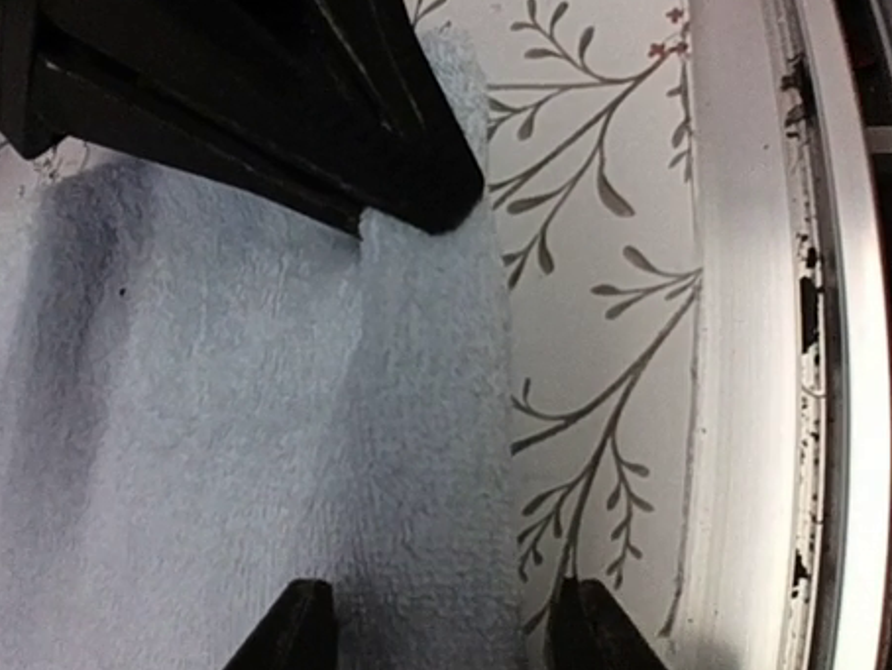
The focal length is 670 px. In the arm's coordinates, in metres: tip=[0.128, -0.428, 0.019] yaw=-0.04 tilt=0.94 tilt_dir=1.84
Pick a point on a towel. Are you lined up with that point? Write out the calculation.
Towel: pixel (150, 399)
Spot straight below the gripper: (458, 608)
Offset right in the image ≈ -0.081 m
Offset up in the image ≈ 0.043 m
Image right, in the arm's axes = (cos(yaw), sin(yaw)) = (cos(-0.04), sin(-0.04)) = (0.999, -0.040)
Image up, in the arm's axes = (-sin(yaw), cos(yaw)) = (0.040, 0.999)
Move = offset right * image right + offset up * image up = -0.081 * (0.999, -0.040) + 0.043 * (0.040, 0.999) = (-0.079, 0.046) m
New position = tip + move = (0.128, -0.428) + (-0.079, 0.046) = (0.049, -0.382) m
Distance to move = sqrt((-0.079)^2 + 0.046^2) = 0.091 m
Lined up (within 0.02 m)? 0.091 >= 0.02, so no
